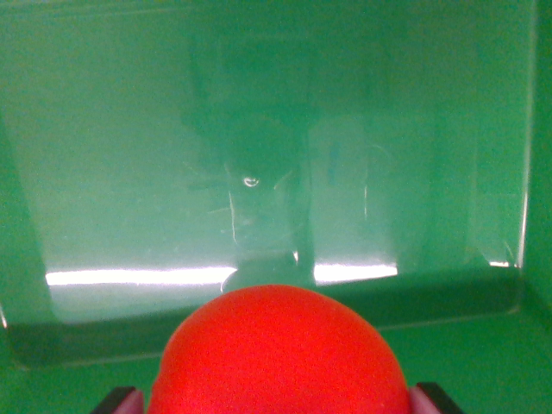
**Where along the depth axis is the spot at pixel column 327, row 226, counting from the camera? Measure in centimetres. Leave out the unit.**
33.1

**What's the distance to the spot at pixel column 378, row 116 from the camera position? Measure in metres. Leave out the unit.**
0.311

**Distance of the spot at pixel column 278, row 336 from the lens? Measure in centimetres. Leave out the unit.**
12.2

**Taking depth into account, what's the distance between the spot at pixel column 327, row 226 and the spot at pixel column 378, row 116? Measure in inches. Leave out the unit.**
2.9

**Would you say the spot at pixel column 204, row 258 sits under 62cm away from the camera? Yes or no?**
Yes

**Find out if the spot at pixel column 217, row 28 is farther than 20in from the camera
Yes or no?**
No

